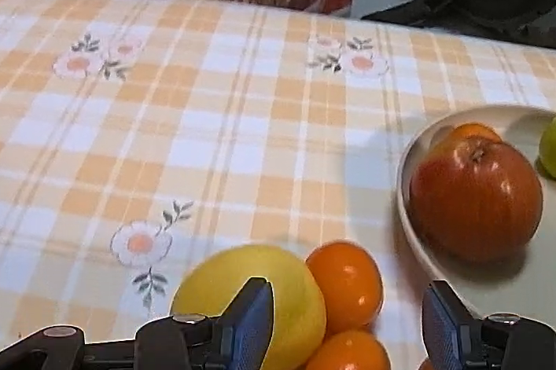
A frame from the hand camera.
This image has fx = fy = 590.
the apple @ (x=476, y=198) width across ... 7 cm
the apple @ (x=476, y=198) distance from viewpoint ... 28 cm
